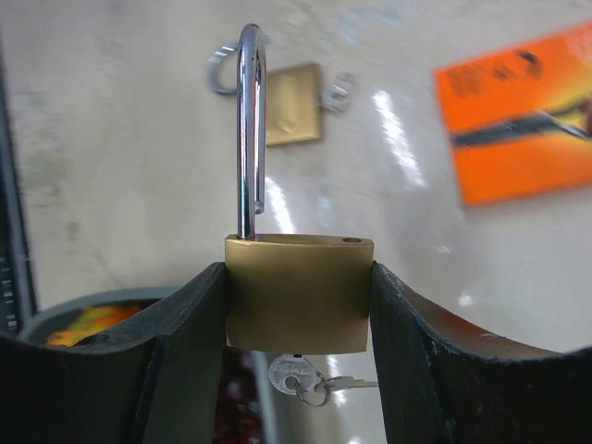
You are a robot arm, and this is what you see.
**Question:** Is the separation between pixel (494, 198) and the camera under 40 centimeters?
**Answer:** Yes

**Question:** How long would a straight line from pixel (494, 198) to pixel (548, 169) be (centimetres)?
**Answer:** 3.5

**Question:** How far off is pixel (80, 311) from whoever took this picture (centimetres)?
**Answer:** 30.3

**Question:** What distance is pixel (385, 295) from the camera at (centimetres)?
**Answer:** 11.3

